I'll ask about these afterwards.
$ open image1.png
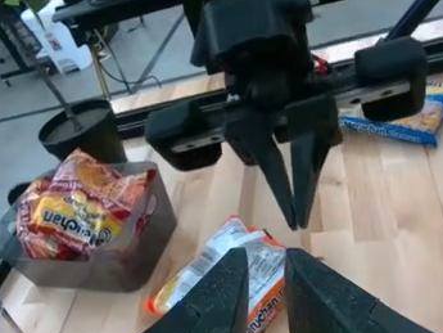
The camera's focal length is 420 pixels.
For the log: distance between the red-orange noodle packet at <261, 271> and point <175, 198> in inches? 8.4
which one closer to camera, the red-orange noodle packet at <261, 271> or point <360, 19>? red-orange noodle packet at <261, 271>
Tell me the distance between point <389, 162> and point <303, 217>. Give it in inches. 11.1
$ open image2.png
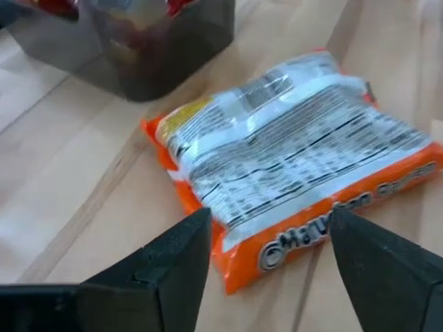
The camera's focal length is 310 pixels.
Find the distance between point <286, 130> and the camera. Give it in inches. 6.6
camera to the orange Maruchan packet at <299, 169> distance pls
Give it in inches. 6.1
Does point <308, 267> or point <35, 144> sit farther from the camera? point <35, 144>
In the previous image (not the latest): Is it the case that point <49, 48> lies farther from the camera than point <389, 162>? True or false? true
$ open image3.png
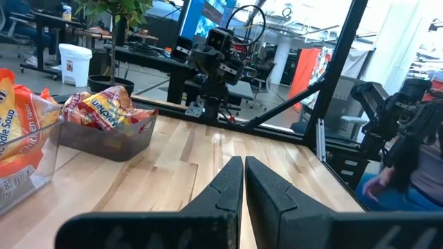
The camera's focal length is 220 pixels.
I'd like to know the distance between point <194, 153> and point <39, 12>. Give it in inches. 188.5
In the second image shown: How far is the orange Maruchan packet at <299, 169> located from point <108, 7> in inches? 6.0
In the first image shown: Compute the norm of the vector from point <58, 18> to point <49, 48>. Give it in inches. 122.4
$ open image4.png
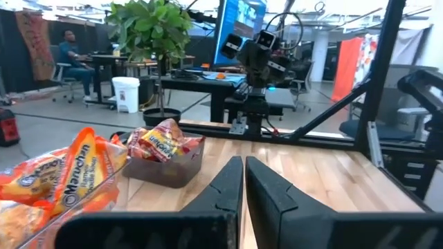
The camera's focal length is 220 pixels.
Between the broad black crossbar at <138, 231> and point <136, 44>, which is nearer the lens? broad black crossbar at <138, 231>
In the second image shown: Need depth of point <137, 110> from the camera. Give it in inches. 9.1
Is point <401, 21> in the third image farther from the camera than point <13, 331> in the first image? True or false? true
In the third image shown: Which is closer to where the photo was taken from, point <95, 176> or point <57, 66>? point <95, 176>
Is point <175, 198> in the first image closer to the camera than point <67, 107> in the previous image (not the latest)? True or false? false
